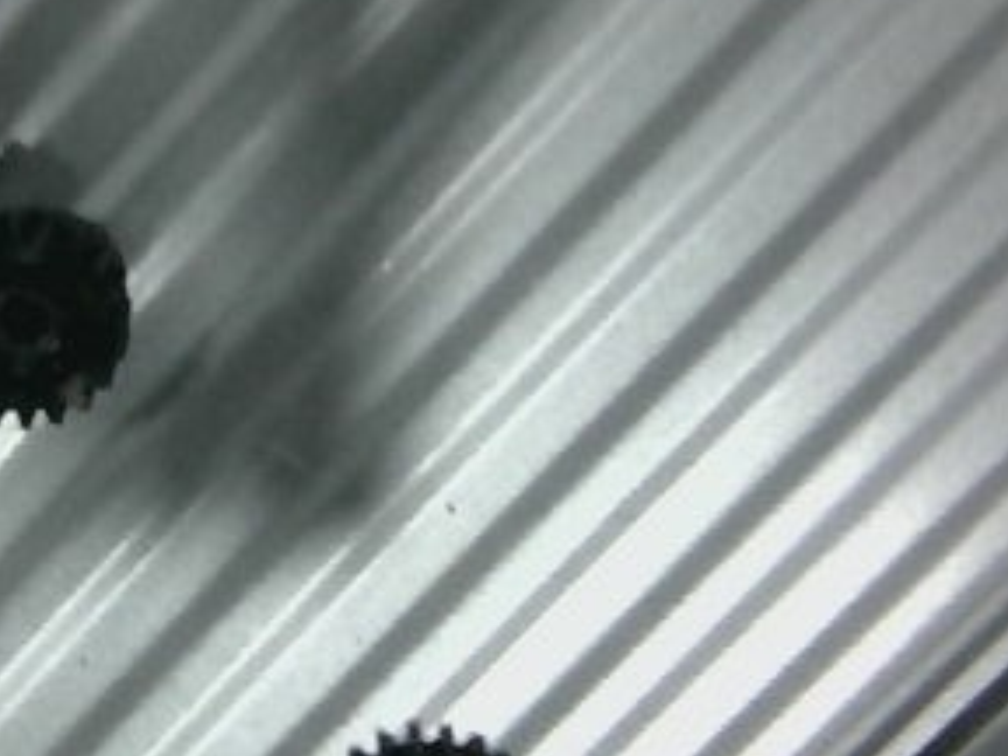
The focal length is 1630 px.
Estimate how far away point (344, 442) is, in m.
0.182
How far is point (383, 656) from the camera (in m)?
0.190
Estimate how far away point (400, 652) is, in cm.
19.0
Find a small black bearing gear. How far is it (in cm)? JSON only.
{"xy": [26, 302], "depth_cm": 16.5}
